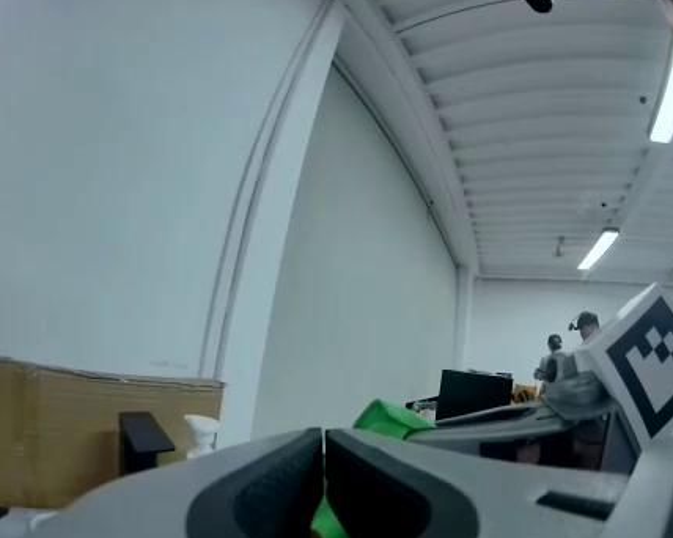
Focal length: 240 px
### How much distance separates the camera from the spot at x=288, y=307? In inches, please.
about 32.0 in

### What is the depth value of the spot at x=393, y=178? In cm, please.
about 179.3 cm

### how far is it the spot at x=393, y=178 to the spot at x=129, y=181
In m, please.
about 1.755 m

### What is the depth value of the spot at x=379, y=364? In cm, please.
about 141.1 cm

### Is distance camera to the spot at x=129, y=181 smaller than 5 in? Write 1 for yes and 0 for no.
0

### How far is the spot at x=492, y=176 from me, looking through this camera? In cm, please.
about 241.6 cm

